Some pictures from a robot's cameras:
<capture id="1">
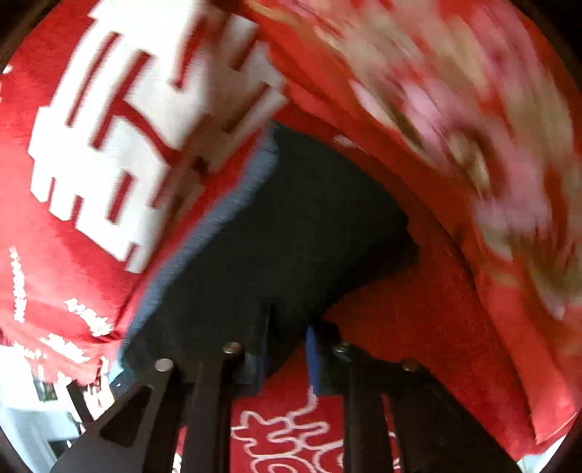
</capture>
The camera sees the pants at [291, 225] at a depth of 14.0 cm.
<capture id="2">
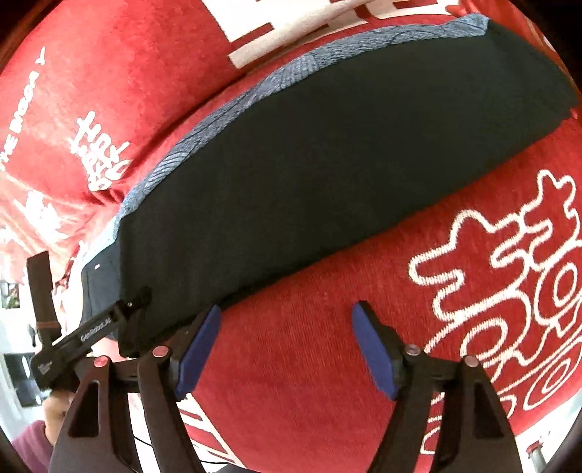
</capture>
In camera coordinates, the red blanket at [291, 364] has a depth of 12.7 cm.
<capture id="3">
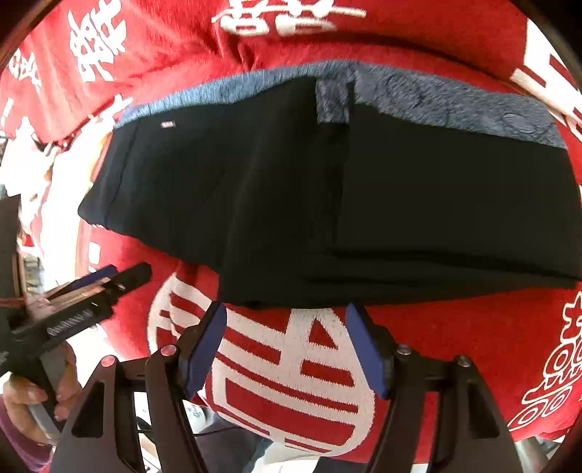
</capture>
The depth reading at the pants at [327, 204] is 13.5 cm.
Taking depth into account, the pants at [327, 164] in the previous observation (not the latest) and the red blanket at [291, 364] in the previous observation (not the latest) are 12.8 cm apart.
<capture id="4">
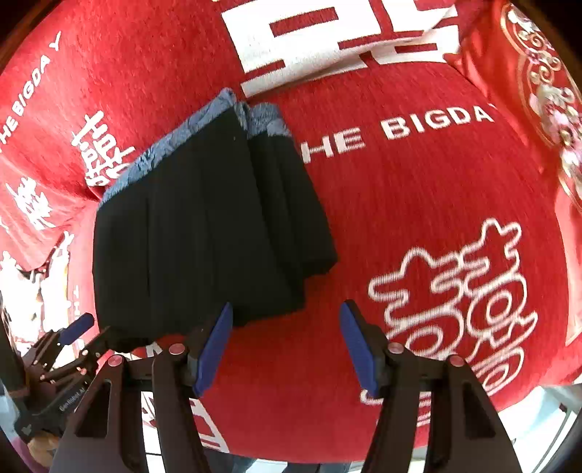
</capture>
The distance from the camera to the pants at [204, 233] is 14.8 cm.
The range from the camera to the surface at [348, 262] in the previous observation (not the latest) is 11.9 cm.
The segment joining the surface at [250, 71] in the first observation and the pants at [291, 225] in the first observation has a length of 16.8 cm.
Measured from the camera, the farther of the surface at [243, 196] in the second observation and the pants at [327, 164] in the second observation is the surface at [243, 196] in the second observation.
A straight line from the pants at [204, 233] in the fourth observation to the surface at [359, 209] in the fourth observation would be 12.5 cm long.
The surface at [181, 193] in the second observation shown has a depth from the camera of 20.0 cm.
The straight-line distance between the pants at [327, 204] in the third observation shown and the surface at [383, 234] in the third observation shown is 4.3 cm.
